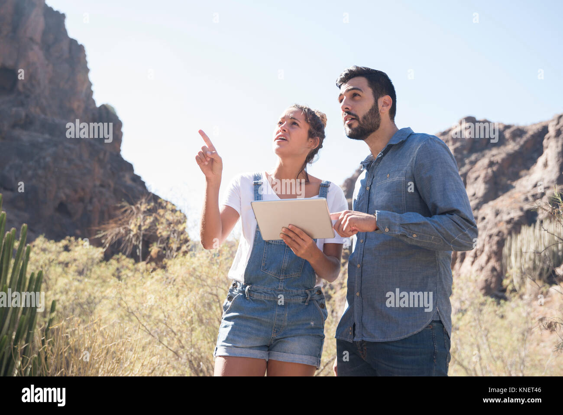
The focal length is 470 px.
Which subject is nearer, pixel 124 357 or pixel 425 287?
pixel 425 287

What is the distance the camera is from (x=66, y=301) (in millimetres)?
12984

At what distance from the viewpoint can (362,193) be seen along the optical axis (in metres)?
2.50

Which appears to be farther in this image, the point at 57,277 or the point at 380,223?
the point at 57,277

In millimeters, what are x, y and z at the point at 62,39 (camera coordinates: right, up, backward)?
(-20402, 15619, -44000)

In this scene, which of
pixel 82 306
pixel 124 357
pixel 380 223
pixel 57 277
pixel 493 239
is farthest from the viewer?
pixel 493 239

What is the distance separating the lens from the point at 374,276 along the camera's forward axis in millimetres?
2217

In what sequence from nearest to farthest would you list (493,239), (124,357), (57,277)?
(124,357)
(57,277)
(493,239)

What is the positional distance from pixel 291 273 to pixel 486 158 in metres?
31.1

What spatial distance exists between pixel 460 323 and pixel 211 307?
7.25 metres

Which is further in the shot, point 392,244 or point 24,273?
point 24,273

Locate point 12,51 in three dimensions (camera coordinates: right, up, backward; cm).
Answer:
(-2159, 1247, -3788)

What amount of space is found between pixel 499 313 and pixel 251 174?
49.3 ft

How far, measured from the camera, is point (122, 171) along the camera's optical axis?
41344 mm

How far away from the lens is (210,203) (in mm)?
2436

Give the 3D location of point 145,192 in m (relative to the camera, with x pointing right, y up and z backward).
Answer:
(-11.02, 1.19, -38.31)

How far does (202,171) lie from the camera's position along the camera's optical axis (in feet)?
7.96

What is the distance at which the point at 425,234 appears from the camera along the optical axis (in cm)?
199

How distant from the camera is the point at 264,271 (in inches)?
94.1

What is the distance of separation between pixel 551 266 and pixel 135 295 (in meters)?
6.94

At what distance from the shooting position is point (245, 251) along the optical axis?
252 centimetres

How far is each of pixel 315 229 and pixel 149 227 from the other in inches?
541

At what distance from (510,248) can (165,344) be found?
18496mm
